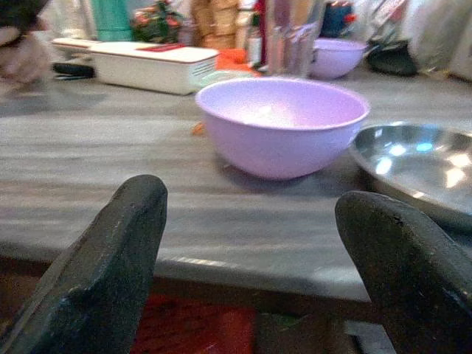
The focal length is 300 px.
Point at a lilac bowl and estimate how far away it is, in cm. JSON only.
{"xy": [258, 139], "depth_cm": 20.6}
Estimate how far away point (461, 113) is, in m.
0.432
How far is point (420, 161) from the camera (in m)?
0.271
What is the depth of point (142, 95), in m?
0.469
